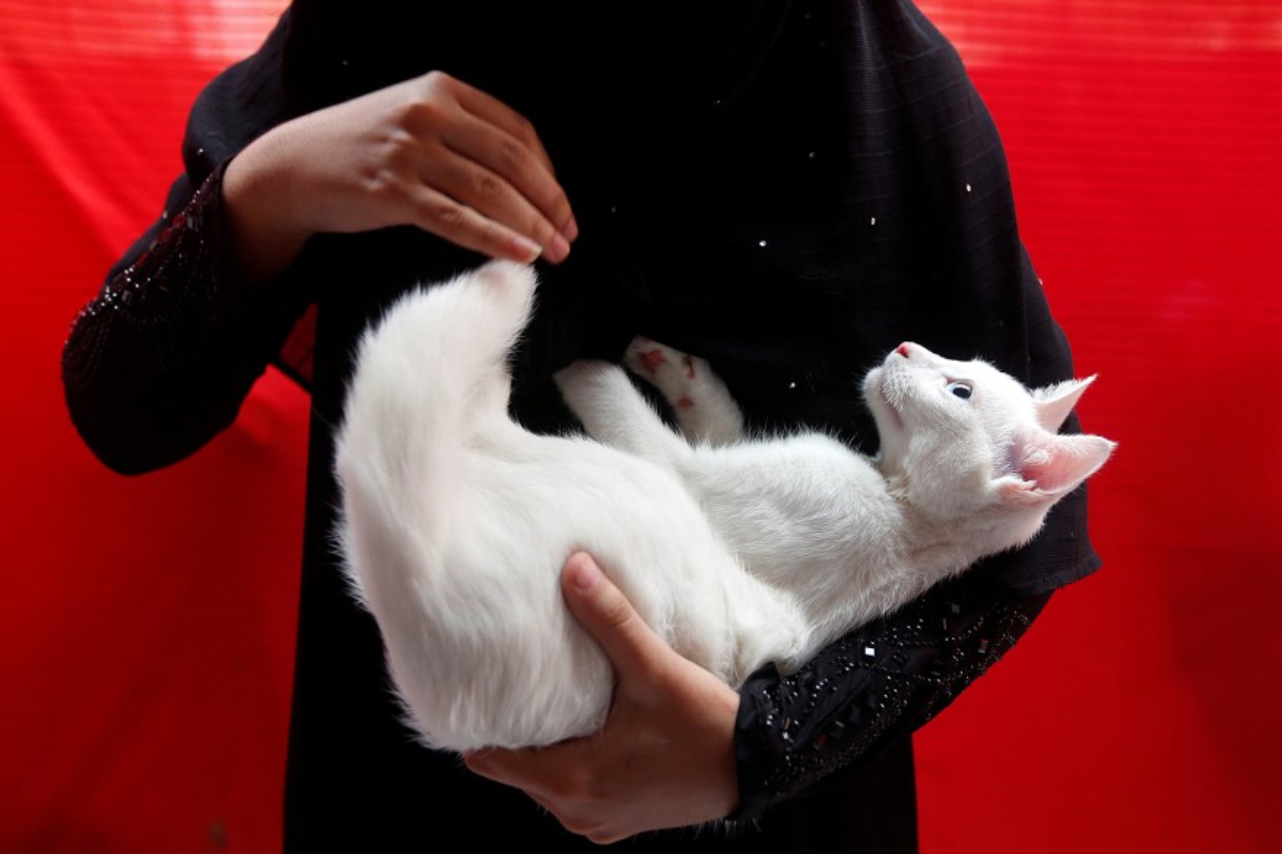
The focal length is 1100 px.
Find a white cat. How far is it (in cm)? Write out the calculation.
Pixel: (651, 513)
Endpoints: (342, 530), (1107, 454)
Size in the image = sqrt((1107 - 342)^2 + (530 - 454)^2) = 769 px
True size: about 41.0 cm
Depth = focal length * true size / size in the image = 1100 * 41.0 / 769 = 58.6 cm
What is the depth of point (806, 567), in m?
0.656
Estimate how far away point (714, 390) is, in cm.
69.7
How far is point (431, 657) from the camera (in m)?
0.523
